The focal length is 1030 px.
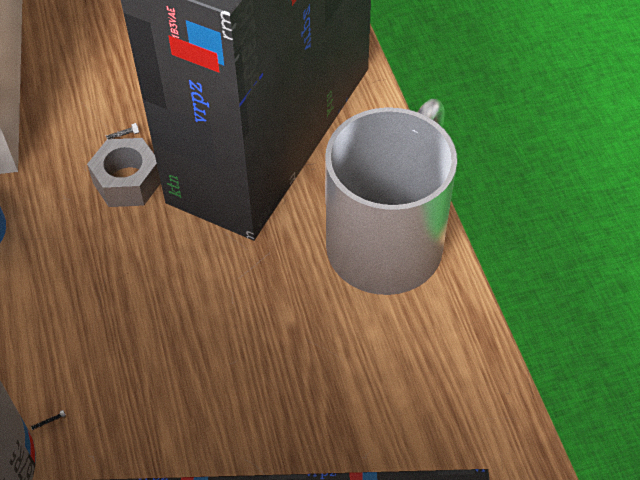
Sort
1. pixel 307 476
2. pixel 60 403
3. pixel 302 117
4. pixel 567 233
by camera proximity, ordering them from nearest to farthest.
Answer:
pixel 307 476 → pixel 60 403 → pixel 302 117 → pixel 567 233

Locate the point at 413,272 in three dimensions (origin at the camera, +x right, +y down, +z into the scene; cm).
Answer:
(5.4, 1.9, 59.7)

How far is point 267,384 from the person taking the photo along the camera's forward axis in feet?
1.898

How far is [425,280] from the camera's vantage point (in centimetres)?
61.4

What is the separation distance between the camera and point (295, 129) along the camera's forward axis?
624mm

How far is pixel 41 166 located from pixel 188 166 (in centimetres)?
12.3

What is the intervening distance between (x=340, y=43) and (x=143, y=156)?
141 mm

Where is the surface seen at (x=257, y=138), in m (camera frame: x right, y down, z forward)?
(-0.035, -0.056, 0.573)

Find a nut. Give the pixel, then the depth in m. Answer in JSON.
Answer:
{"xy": [118, 160], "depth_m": 0.659}

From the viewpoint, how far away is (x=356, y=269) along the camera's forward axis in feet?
1.960

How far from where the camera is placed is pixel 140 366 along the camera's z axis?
586mm

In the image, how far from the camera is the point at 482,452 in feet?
1.818

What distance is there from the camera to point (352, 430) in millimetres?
562

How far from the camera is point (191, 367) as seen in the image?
1.919 feet

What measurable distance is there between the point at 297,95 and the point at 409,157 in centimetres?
7.5

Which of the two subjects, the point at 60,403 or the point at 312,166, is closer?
the point at 60,403

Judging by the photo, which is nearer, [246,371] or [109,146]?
[246,371]

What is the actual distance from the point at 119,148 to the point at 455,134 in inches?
46.88
